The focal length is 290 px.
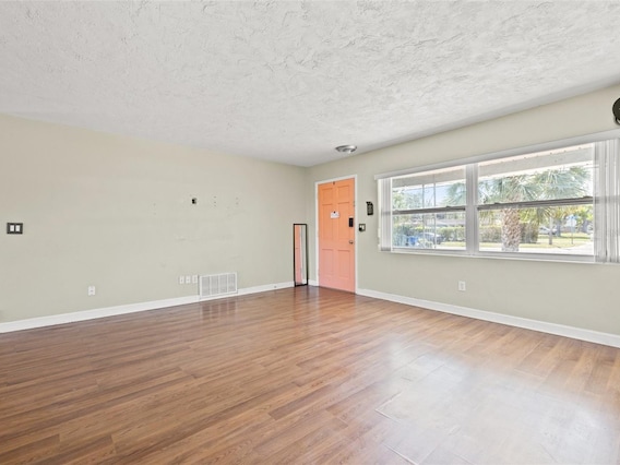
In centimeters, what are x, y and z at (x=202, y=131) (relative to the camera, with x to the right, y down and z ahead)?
(-149, -139, 390)

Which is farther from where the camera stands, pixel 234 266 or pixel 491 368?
pixel 234 266

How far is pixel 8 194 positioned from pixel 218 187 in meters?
2.69

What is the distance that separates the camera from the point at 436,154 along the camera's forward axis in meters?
4.29

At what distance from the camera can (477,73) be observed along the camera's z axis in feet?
8.54

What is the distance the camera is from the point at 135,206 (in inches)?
164

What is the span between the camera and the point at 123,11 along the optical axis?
1.72 metres

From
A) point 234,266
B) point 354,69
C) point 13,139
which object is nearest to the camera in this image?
point 354,69

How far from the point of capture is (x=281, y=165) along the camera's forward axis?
5984mm

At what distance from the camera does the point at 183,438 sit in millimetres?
1612

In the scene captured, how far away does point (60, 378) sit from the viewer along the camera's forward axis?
223cm

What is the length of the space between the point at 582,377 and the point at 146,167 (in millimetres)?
5417

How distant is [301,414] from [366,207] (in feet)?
12.8

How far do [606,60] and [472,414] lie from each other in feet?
9.72

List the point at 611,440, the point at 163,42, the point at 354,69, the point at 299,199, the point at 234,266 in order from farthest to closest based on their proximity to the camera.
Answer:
the point at 299,199, the point at 234,266, the point at 354,69, the point at 163,42, the point at 611,440

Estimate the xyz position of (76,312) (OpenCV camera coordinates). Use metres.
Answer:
(-3.09, 1.06, 3.65)

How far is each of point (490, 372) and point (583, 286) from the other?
1654 millimetres

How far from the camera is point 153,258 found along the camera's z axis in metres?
4.31

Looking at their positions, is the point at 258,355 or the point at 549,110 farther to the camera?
the point at 549,110

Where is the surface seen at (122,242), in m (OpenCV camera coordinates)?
(-2.73, 0.15, 4.05)

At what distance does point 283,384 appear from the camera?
220cm

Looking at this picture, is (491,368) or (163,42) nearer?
(163,42)

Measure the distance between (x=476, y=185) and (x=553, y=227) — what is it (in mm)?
962
